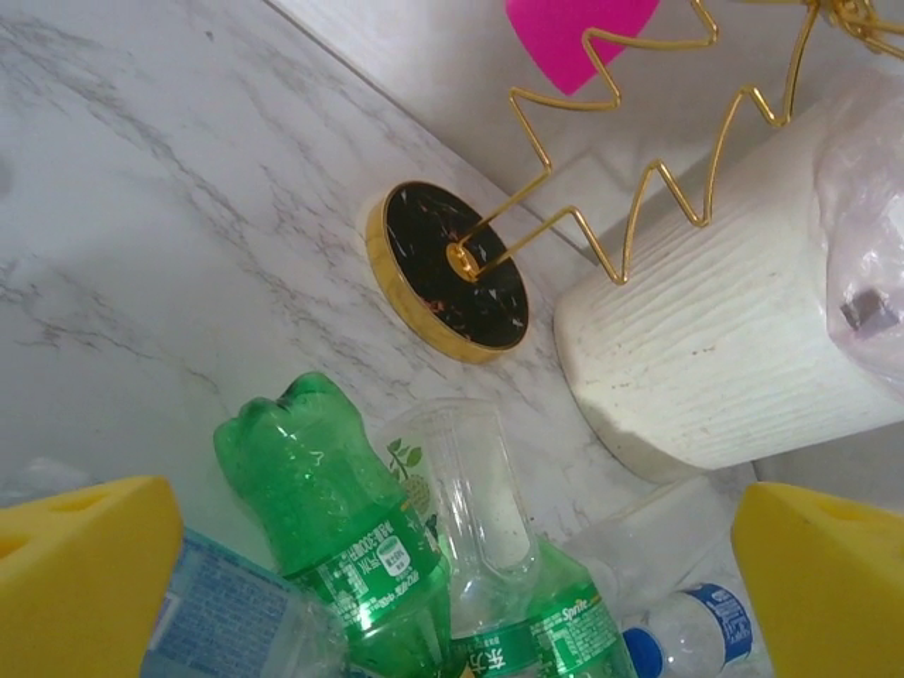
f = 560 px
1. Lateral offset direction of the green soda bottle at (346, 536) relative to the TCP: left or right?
The green soda bottle at (346, 536)? left.
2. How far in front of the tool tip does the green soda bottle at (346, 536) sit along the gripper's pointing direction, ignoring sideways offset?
8.1cm from the fingertips.
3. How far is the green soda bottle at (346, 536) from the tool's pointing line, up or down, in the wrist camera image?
Should be 10.2cm down.
